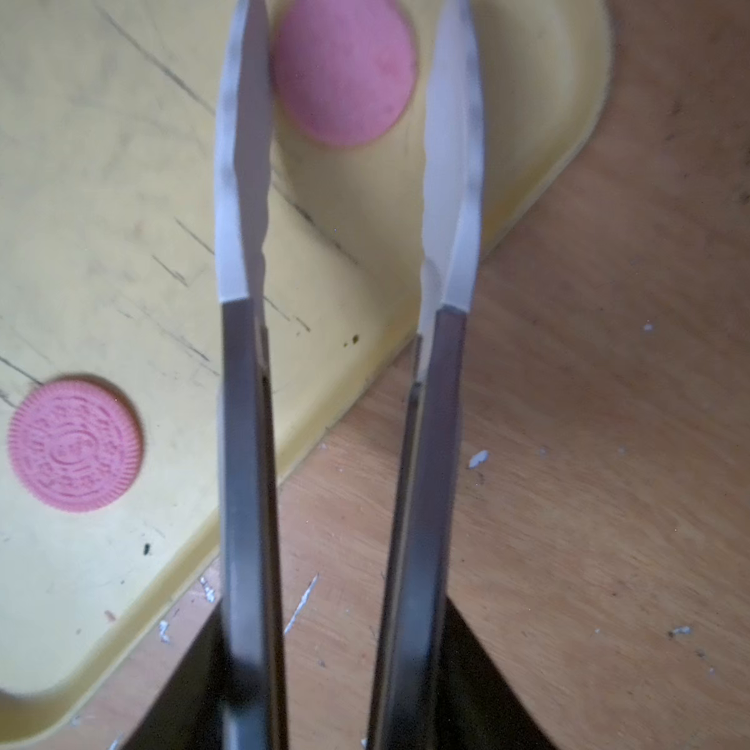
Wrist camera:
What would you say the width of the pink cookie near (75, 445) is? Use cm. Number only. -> 4.3
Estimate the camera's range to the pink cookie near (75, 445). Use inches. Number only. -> 5.5
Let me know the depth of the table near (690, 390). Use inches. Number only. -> 5.9
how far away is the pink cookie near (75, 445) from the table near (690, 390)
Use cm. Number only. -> 21.5
